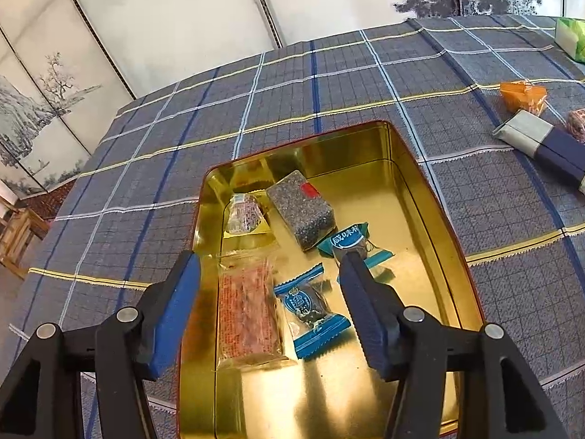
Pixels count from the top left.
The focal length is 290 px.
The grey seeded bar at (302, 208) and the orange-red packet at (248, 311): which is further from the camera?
grey seeded bar
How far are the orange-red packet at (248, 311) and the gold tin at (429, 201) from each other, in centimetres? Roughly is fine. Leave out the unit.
14
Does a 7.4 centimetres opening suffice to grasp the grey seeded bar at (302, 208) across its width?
yes
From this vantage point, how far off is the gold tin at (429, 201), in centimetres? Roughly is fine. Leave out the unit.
18
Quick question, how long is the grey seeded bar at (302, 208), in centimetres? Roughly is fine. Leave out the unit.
6
